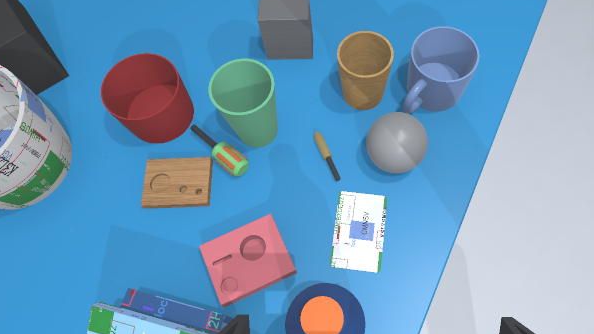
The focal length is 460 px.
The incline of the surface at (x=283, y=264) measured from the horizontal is 0°.
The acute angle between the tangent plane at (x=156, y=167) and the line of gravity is 90°.
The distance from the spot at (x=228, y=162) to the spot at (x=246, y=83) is 8.9 cm.
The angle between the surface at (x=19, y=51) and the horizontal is 90°.
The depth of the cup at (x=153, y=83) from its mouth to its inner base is 5.7 cm.
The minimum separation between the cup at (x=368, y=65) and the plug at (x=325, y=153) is 5.2 cm.
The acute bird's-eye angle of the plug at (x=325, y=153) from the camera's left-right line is 68°.
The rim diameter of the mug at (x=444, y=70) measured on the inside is 7.0 cm.
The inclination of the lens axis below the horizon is 66°.
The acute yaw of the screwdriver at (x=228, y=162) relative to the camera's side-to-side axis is 43°.
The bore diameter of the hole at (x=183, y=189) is 0.9 cm.
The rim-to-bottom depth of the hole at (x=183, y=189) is 0.5 cm.
